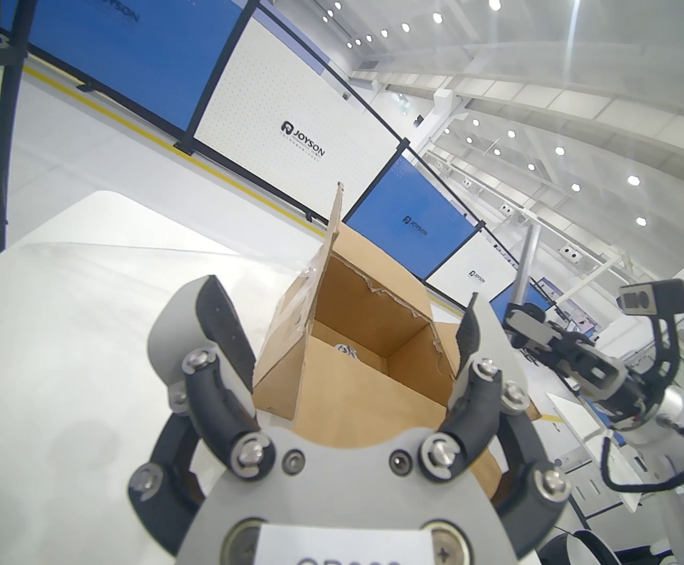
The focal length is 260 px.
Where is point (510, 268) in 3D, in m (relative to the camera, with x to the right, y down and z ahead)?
(2.305, -0.205, 3.604)

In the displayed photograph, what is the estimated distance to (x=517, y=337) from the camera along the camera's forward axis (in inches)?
13.77

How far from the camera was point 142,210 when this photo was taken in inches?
17.98

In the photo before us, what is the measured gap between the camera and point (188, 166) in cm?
186.6

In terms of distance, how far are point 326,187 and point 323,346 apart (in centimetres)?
237.4

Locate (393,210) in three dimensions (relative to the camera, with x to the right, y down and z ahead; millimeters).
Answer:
(470, -772, 2712)

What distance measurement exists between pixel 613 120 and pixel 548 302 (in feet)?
19.214

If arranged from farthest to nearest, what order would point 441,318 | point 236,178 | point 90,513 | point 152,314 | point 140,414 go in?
point 441,318, point 236,178, point 152,314, point 140,414, point 90,513

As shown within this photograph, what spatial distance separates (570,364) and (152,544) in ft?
1.466

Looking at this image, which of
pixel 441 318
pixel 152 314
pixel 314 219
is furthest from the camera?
pixel 441 318

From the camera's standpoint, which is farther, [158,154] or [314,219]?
[314,219]

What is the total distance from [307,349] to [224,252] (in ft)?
1.186

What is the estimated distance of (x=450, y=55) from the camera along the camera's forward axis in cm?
854.6

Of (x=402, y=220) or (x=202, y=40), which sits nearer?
(x=202, y=40)

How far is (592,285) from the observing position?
22.180ft

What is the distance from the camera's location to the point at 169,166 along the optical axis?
5.598ft

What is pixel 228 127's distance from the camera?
1.972m

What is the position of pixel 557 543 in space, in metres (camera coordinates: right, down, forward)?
(1.120, 1.406, 1.189)

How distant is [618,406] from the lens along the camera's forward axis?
0.787ft

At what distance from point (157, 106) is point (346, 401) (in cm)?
253.2

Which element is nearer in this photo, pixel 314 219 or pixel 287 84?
pixel 287 84

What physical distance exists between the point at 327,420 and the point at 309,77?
2358 mm

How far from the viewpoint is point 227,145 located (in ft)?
6.729
